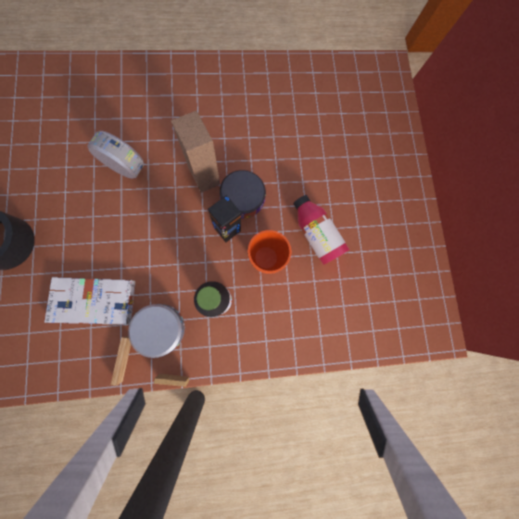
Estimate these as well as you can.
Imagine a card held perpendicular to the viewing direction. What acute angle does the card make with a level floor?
10°
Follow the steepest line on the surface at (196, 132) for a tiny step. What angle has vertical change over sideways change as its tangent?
0°
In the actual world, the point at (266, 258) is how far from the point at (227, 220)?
13.1 cm
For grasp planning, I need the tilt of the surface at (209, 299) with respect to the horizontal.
0°
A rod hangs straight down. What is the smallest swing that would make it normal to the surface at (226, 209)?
0°
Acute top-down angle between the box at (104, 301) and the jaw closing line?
2°
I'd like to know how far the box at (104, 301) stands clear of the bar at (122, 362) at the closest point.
2.2 cm
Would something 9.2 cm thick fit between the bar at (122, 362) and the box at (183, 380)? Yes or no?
no
